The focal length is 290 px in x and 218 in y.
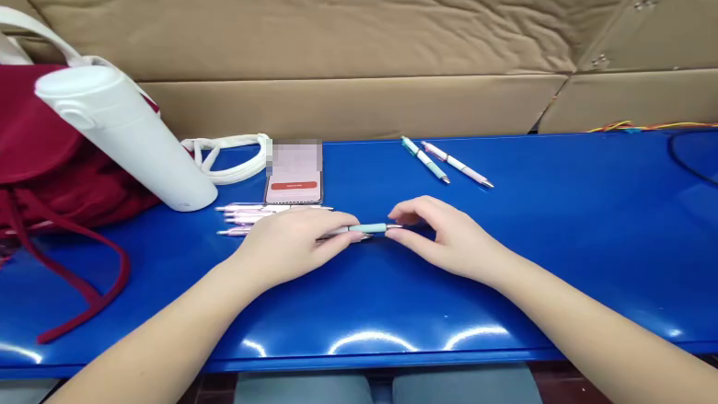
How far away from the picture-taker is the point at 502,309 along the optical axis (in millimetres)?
288

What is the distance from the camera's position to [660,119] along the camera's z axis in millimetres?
518

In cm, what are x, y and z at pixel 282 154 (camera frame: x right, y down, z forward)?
(-12.2, -10.0, 45.0)

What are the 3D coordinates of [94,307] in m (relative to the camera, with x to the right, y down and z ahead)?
(-0.261, 0.137, 0.278)

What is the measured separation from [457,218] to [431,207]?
2.7 centimetres

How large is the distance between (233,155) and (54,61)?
0.250 meters

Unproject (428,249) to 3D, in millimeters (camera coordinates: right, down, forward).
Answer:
(64, 59, 274)

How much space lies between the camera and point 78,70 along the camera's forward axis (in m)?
0.220

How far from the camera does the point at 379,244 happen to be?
31.6 centimetres

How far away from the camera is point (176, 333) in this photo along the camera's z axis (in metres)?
0.211

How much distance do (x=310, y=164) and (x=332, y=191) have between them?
7.7 cm

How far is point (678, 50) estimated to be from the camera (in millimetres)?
413

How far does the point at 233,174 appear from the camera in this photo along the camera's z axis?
41.2cm

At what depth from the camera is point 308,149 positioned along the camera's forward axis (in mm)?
456

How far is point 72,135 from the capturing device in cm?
26.1
